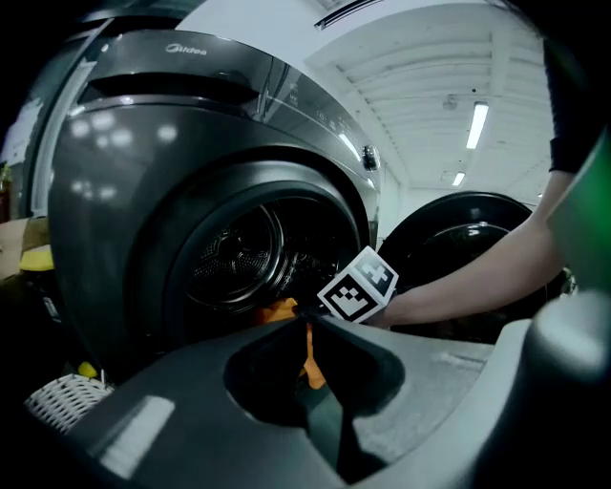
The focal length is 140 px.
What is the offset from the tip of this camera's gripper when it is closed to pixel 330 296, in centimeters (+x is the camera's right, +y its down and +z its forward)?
(2.1, 1.0, 6.3)

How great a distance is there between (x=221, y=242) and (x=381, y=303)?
58.8 cm

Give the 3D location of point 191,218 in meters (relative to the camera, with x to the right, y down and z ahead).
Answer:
(-0.092, -0.022, 0.095)

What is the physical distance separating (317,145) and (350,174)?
0.09m

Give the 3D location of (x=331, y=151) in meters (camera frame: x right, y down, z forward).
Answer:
(0.035, -0.140, 0.188)

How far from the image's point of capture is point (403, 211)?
460.1 cm

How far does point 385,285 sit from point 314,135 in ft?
0.68

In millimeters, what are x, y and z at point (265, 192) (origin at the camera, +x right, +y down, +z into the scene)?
(-43, -55, 138)

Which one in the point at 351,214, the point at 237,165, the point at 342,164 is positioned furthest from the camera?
the point at 351,214

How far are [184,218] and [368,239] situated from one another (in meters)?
0.37

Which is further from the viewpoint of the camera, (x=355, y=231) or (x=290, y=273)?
(x=290, y=273)

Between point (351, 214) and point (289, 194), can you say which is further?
point (351, 214)

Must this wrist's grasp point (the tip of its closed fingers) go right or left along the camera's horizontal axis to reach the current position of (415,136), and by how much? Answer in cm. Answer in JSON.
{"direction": "right", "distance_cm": 217.1}

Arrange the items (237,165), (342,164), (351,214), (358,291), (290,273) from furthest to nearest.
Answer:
(290,273)
(351,214)
(342,164)
(358,291)
(237,165)

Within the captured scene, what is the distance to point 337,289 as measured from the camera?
0.545 feet

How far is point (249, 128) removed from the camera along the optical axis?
0.11m

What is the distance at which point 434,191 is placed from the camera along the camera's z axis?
4.17 metres

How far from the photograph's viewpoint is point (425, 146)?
2294 mm

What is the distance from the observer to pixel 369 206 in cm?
33.1

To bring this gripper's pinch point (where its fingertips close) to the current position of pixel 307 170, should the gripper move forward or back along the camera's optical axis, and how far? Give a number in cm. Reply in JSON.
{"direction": "forward", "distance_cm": 6.4}

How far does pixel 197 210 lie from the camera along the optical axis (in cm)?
9.7

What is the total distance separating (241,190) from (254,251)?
1.838 ft

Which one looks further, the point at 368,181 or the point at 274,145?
the point at 368,181

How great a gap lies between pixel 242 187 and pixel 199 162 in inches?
1.67

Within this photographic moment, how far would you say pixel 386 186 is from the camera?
3.20 meters

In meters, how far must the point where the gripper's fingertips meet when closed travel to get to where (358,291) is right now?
0.06

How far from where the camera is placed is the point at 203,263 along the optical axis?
49.4 centimetres
